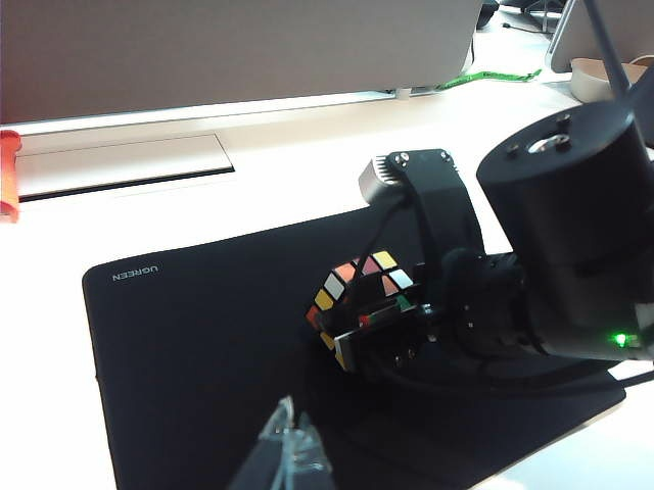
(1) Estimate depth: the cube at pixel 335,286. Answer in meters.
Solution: Roughly 0.318 m.
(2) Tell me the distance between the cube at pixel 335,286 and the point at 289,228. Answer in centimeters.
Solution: About 16.6 cm.
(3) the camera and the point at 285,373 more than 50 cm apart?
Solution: no
